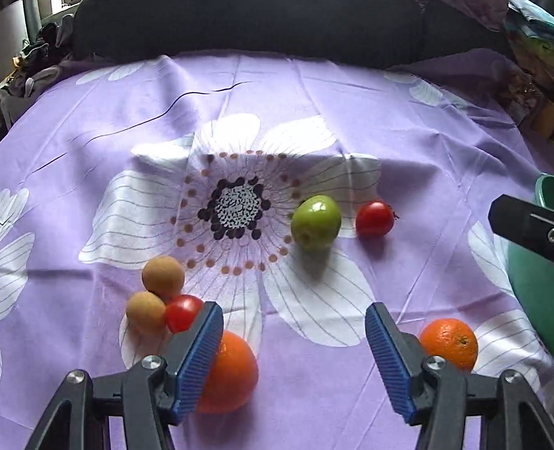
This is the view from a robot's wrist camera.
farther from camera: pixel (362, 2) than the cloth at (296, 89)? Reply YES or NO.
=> YES.
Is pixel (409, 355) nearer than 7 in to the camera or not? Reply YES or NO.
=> YES.
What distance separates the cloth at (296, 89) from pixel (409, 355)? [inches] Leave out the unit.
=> 13.2
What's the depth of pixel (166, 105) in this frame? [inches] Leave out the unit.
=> 11.7
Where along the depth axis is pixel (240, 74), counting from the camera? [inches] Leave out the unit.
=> 14.3
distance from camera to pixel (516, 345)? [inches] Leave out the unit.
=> 4.9
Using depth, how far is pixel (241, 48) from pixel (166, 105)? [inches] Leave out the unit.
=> 9.6
